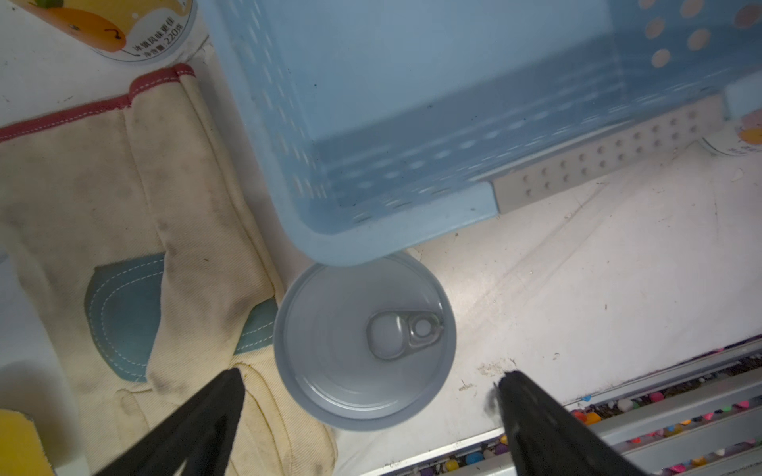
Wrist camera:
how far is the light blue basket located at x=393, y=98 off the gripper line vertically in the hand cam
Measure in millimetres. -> Up by 84 millimeters
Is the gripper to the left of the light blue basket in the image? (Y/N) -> Y
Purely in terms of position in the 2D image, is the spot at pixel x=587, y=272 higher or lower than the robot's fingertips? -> Higher
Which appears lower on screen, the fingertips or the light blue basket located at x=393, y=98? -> The fingertips
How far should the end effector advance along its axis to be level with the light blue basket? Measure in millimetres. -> 114 millimeters
